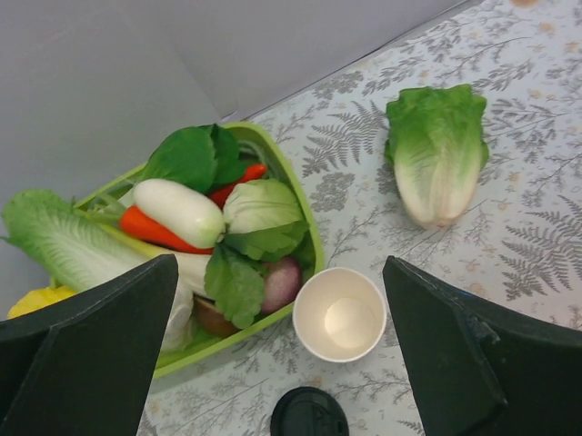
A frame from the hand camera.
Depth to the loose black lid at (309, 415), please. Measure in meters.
0.406 meters
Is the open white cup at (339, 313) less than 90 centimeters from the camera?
Yes
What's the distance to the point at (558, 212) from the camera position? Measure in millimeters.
417 millimeters
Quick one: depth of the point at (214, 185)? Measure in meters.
0.443 meters
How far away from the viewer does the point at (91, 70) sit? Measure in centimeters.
44.9 centimeters
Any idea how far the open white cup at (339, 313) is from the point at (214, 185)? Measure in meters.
0.214 meters
